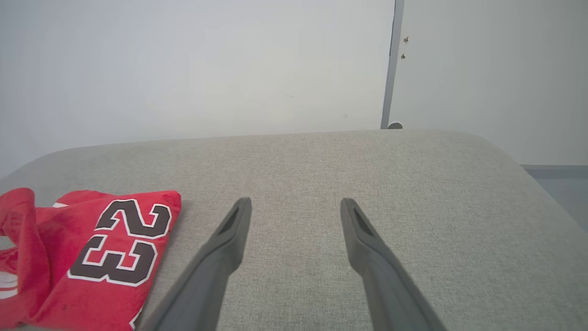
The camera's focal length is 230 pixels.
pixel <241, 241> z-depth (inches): 3.4
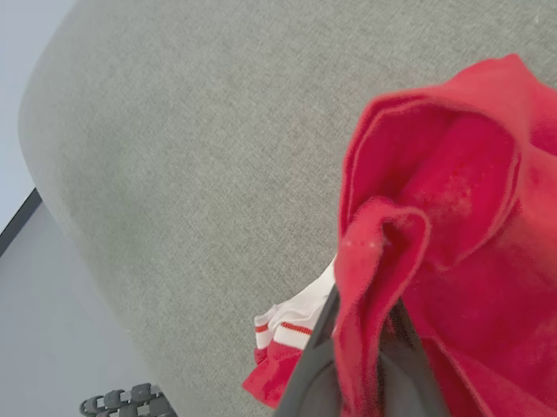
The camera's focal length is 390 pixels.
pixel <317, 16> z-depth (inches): 9.3
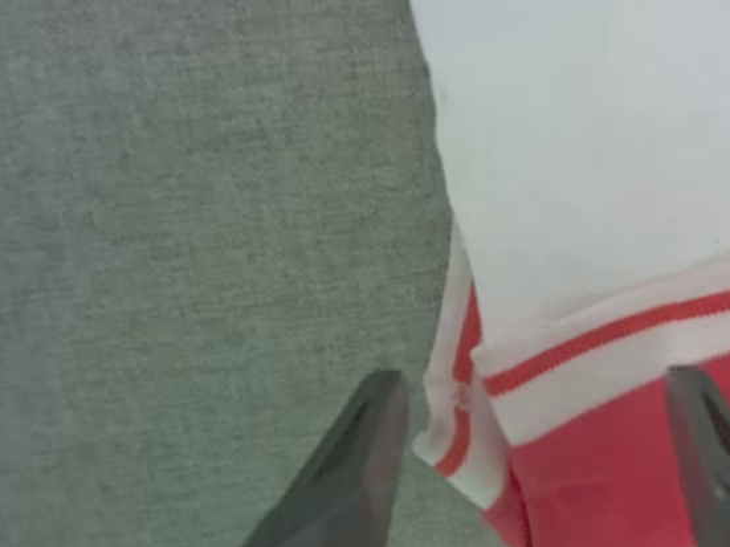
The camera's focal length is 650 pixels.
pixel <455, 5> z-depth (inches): 4.5
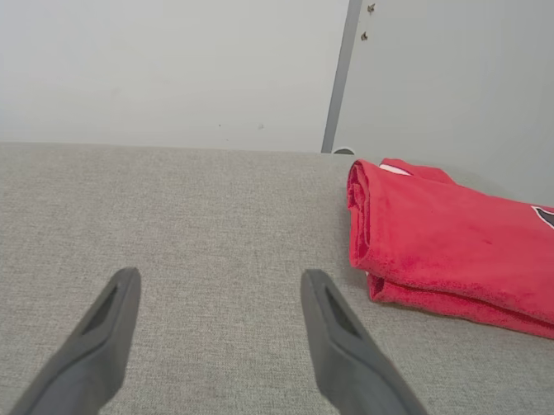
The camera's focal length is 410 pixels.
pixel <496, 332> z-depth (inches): 10.5
